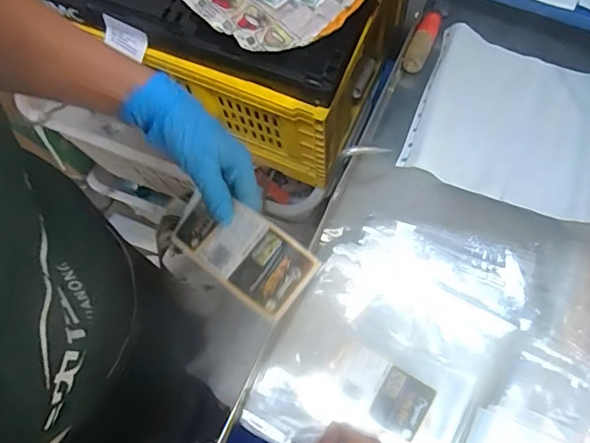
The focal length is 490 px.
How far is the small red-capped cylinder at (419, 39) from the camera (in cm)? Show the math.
Endpoints: (436, 11), (407, 73)
True span ≈ 8.5 cm
Span in pixels = √((436 − 407)² + (73 − 11)²) = 68 px
Depth = focal length × true span / span in pixels = 490 × 8.5 / 68 = 61.2 cm
